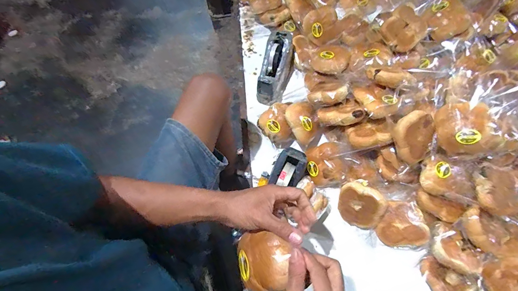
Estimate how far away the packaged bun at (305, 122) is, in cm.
71.0
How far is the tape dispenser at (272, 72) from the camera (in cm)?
78.8
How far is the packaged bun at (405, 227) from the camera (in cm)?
63.4
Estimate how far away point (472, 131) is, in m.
0.533
